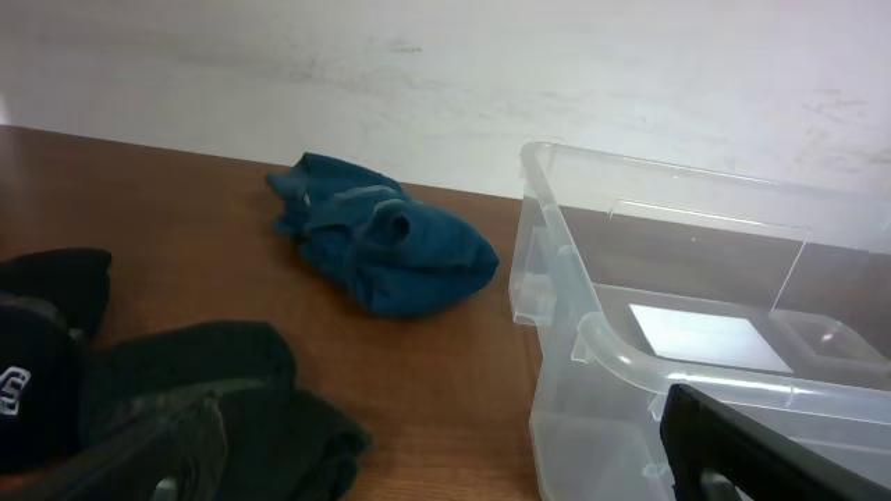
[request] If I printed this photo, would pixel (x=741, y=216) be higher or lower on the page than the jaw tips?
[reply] higher
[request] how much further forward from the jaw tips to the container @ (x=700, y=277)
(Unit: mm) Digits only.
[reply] 325
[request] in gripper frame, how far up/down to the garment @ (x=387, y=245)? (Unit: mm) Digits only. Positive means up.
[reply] -85
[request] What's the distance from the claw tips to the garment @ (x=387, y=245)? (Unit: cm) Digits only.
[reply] 27.7
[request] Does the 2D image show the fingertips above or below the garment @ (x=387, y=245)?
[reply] below
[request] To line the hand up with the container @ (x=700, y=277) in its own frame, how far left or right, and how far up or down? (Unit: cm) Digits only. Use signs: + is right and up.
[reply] (+25.5, -15.1)
